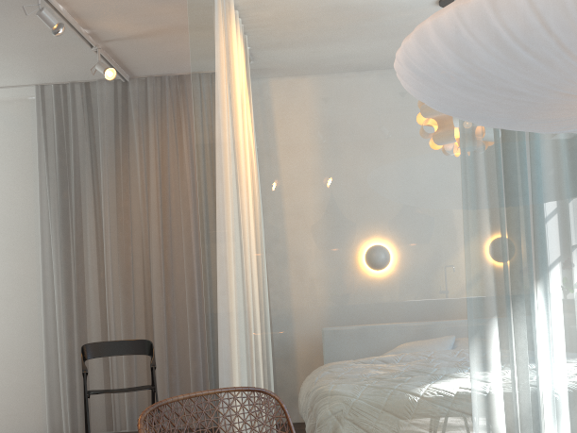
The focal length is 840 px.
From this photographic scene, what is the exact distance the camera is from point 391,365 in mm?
3356

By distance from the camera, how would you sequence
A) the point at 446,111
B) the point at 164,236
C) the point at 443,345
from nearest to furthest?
the point at 446,111 → the point at 443,345 → the point at 164,236

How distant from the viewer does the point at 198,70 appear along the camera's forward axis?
352 centimetres

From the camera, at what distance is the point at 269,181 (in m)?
3.46

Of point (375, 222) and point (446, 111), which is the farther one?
point (375, 222)

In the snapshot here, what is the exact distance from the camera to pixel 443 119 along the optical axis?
3.44 m

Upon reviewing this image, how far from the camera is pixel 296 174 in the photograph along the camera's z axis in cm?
345

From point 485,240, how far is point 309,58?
3.41 ft

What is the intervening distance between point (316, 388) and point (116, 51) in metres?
3.41

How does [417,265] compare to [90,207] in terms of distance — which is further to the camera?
[90,207]

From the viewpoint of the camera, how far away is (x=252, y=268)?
11.2 ft

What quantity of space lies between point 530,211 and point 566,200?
0.49 feet

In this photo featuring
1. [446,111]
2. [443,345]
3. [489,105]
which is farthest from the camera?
[443,345]

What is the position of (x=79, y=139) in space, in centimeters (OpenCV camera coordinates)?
(-163, -60, 658)

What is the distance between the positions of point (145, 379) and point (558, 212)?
12.9ft

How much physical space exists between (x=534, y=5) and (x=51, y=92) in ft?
17.8

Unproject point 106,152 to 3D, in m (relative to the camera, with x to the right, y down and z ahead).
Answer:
(-1.41, -0.49, 6.52)

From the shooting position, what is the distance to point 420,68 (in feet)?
7.11

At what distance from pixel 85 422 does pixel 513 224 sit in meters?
3.59

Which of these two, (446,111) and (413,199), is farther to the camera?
(413,199)

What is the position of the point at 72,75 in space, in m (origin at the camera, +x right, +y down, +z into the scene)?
(-1.65, -1.07, 6.45)

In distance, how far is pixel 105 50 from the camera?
588 cm

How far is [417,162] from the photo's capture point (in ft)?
11.2
